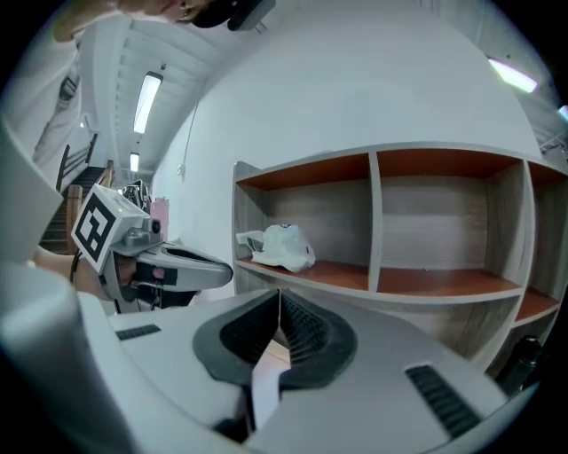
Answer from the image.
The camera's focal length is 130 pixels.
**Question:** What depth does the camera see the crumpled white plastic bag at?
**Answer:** 25.3 cm.

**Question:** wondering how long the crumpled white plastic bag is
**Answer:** 13.5 cm.

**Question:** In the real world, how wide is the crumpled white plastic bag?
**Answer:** 8.0 cm.

